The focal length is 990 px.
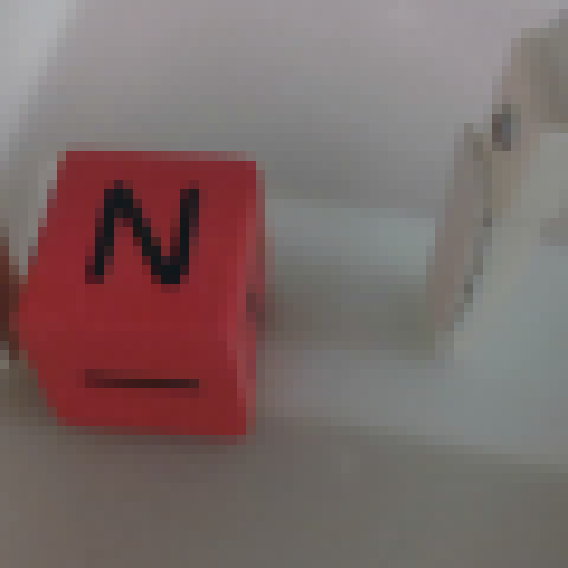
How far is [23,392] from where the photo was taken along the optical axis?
18.2 cm

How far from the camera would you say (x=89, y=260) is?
157 millimetres

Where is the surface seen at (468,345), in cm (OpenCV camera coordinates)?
(3.5, 1.2, 18.9)

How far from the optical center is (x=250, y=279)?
16.6cm

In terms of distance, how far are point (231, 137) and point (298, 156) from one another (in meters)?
0.015

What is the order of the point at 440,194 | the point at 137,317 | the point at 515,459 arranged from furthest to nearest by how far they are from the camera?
the point at 440,194, the point at 515,459, the point at 137,317

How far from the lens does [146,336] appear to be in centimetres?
15.1

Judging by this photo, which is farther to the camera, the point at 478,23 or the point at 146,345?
the point at 478,23

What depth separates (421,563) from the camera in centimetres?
16.6

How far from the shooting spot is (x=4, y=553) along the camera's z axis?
0.541 ft

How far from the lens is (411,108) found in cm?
22.5

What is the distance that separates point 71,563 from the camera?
164 mm

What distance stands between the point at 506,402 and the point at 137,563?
0.072 metres

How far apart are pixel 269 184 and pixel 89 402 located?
6.6cm

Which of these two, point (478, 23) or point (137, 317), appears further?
point (478, 23)

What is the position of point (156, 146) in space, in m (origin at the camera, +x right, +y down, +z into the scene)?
(-0.028, -0.030, 0.216)

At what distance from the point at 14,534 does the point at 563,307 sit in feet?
0.363

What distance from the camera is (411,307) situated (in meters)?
0.195

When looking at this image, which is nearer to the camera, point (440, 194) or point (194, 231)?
point (194, 231)

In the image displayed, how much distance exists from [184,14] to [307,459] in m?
0.119

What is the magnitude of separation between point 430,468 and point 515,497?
0.59 inches

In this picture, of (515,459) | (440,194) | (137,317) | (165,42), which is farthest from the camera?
(165,42)

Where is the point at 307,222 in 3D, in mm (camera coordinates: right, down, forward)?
(5, -13, 206)
